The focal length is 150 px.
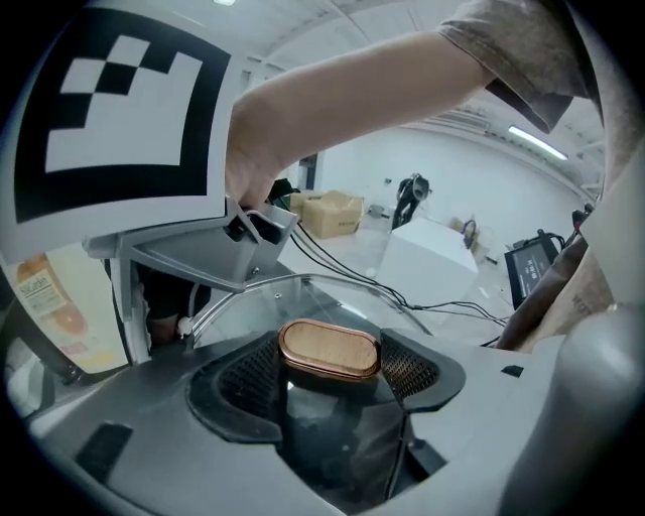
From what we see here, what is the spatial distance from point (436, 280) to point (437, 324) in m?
0.429

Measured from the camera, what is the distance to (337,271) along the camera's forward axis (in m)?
1.652

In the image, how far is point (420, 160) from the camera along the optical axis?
10.555ft

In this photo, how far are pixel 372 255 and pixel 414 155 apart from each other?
3332 millimetres

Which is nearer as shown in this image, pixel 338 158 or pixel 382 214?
pixel 338 158

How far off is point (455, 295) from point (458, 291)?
4.4cm

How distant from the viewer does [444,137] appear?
260.2 centimetres

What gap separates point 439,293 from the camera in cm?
108.0

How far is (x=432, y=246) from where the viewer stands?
111.9 cm

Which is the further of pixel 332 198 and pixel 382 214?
pixel 382 214

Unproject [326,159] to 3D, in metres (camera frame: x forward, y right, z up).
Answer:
(3.391, -0.052, 2.401)

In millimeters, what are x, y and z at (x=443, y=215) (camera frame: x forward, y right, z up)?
(3286, 2955, 1070)

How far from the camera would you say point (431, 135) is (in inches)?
109.61

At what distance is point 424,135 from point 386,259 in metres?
3.980

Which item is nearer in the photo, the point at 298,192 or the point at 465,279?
the point at 465,279

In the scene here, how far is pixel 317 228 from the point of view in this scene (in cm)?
230.3

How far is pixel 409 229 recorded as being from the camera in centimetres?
144.7
